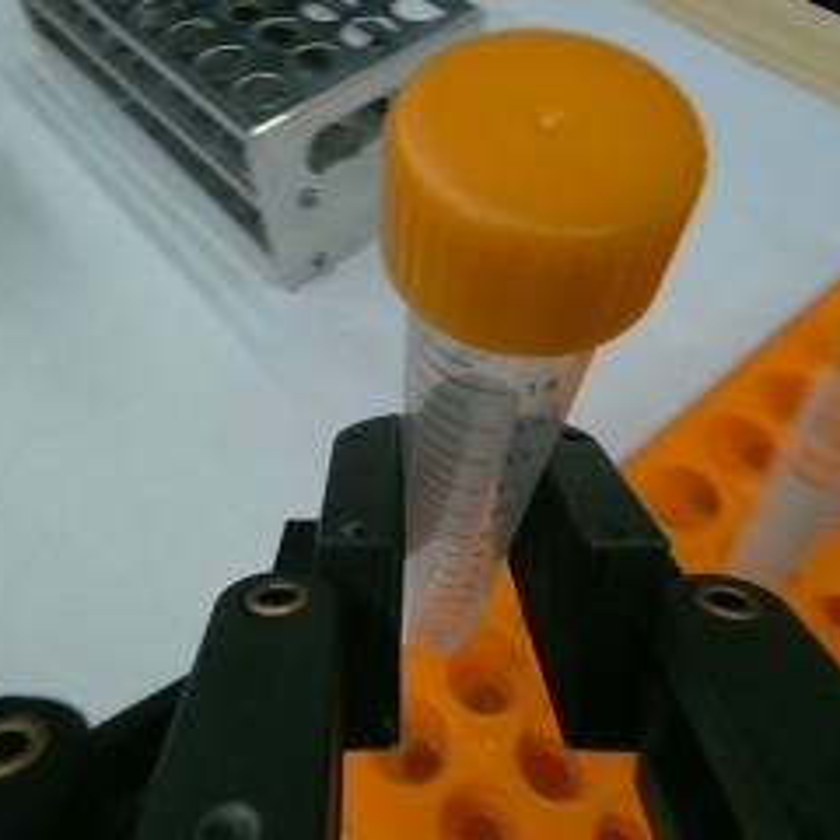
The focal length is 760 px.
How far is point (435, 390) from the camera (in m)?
0.065
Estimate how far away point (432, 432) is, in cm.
7.0
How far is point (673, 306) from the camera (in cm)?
28.3
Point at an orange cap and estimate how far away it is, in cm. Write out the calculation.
Position in the image: (544, 148)
Opposite edges: (383, 194), (694, 194)
Size in the image = 694 − 383 = 311 px
Real size ≈ 1.9 cm
Distance from the camera = focal length × real size / size in the image = 760 × 1.9 / 311 = 4.6 cm
